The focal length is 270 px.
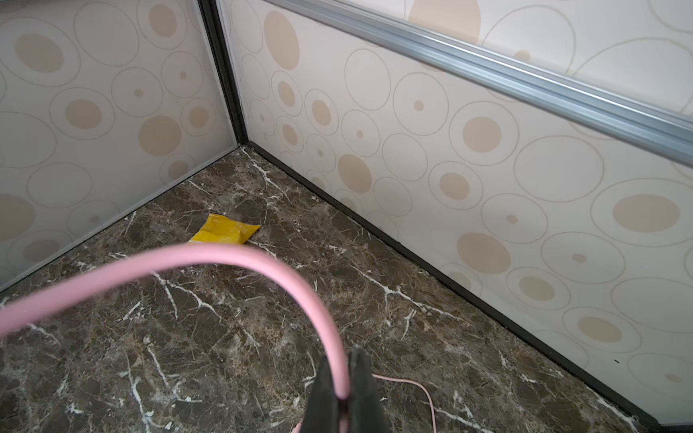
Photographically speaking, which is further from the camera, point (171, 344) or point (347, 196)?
point (347, 196)

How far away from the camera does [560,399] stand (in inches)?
19.89

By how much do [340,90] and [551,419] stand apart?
0.698 meters

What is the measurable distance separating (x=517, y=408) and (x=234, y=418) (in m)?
0.496

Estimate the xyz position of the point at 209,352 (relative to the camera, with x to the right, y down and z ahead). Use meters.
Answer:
(-0.257, 0.238, 0.501)

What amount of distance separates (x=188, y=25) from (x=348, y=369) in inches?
31.77

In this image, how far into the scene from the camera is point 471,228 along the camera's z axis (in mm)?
547

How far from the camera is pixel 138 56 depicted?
1.896 ft

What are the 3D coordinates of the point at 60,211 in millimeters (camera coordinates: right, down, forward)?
(-649, -11, 602)

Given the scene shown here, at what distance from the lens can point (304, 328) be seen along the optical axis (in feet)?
1.773

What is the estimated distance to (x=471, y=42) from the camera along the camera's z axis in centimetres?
36.1

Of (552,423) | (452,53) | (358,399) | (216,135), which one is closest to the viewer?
(358,399)

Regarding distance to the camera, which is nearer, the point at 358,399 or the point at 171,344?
the point at 358,399

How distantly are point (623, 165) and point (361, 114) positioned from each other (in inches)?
16.01

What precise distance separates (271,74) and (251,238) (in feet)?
1.247

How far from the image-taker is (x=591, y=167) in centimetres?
36.1

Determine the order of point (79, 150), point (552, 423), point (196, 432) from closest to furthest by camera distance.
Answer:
point (196, 432), point (552, 423), point (79, 150)

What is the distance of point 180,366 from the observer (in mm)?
485

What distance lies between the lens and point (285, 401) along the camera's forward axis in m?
0.468

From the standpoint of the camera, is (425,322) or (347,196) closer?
(425,322)

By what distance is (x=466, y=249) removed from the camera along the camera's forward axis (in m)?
0.585

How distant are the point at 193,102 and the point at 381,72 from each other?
545 millimetres

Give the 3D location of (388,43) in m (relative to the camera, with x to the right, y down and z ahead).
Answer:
(0.063, -0.245, 0.401)
